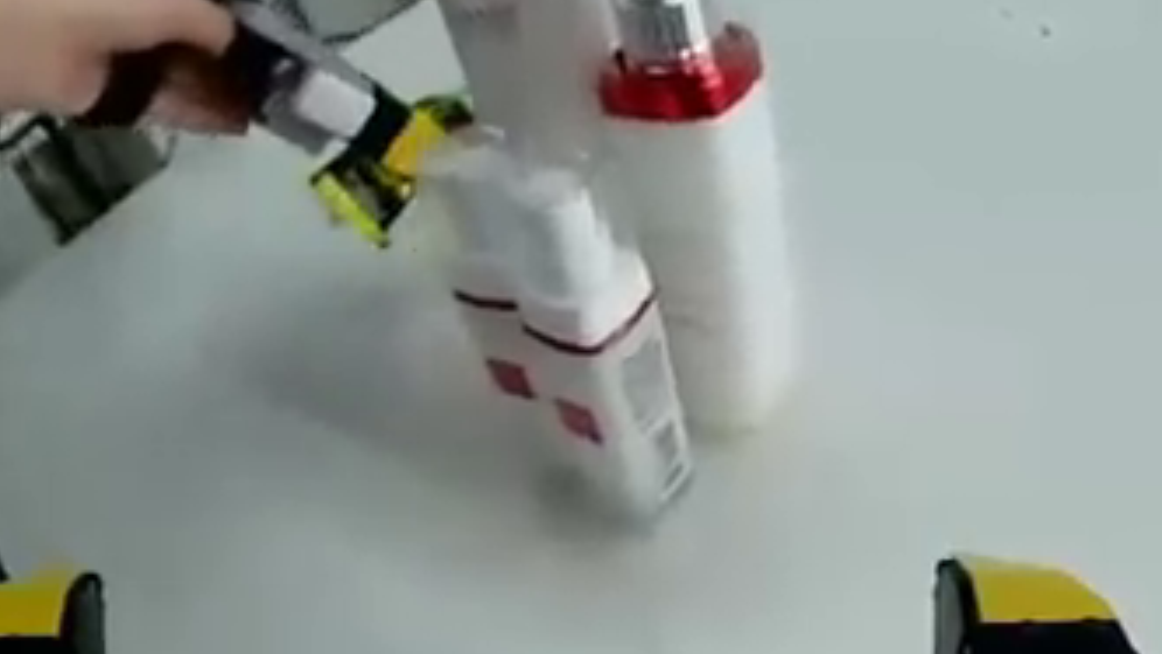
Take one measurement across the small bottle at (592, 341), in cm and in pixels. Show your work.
Real size ≈ 3.3 cm
Edge pixels: (533, 355), (660, 327)
Apparent size = √((660 - 533)² + (355 - 327)²) = 130 px
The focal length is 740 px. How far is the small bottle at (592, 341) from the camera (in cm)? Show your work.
Distance = focal length · real size / apparent size = 740 · 3.3 / 130 = 18.8 cm
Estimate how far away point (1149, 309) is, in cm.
20.9
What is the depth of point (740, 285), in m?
0.204
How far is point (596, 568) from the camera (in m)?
0.215
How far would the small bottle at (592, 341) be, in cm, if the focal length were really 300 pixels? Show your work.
Distance = focal length · real size / apparent size = 300 · 3.3 / 130 = 7.6 cm
